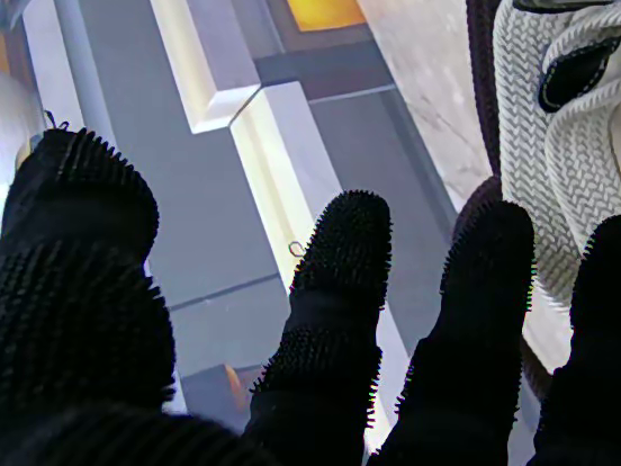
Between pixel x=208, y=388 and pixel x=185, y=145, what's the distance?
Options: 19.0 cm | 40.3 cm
19.0 cm
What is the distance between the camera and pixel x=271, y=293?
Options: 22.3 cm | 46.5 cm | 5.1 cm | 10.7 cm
46.5 cm
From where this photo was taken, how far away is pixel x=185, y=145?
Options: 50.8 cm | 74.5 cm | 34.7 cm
50.8 cm
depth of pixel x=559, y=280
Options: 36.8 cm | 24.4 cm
24.4 cm
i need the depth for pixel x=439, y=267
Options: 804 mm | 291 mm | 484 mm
484 mm
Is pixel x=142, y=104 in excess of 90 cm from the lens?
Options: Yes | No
No
